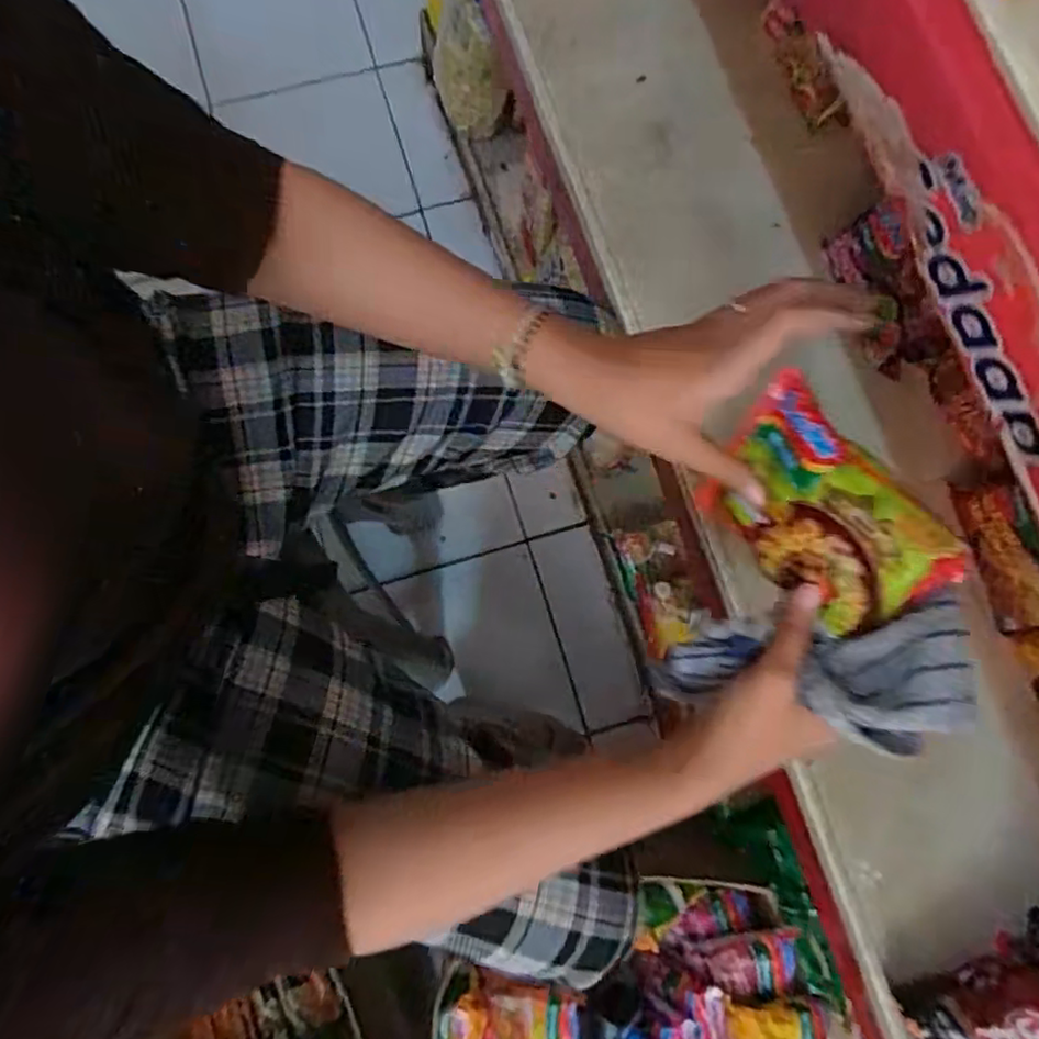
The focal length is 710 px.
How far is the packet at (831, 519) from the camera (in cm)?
40.2
